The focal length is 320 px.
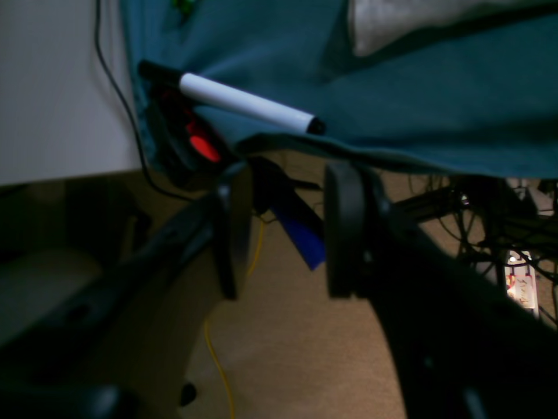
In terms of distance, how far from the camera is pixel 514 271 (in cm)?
70.6

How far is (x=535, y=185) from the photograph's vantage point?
690 millimetres

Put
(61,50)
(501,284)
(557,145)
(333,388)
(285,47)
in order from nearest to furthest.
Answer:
(557,145), (285,47), (61,50), (501,284), (333,388)

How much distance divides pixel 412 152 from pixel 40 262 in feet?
3.013

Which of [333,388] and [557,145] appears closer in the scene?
[557,145]

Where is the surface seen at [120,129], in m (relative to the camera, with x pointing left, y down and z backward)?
(0.133, -0.067, -0.274)

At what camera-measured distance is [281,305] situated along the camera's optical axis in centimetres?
105.1

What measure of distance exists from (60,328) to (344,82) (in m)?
0.179

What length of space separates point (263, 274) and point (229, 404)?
19.95 inches

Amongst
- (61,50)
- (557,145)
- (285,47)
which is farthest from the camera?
(61,50)

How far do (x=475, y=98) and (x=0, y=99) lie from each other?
453mm

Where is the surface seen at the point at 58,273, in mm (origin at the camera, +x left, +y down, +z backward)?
(518, 152, -773)

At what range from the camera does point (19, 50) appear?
13.37 inches

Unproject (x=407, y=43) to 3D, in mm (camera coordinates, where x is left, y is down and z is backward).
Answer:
(-71, -91, -170)

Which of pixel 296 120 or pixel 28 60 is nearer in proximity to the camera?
pixel 296 120

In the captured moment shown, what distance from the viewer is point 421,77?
0.553 feet

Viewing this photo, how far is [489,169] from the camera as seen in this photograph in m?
0.162

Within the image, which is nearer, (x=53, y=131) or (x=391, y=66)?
(x=391, y=66)

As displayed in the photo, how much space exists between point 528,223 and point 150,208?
124.9 centimetres

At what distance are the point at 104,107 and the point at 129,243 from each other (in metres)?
1.135

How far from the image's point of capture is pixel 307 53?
0.644ft

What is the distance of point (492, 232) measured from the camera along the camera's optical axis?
73.4 centimetres

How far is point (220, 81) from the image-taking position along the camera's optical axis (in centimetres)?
22.4
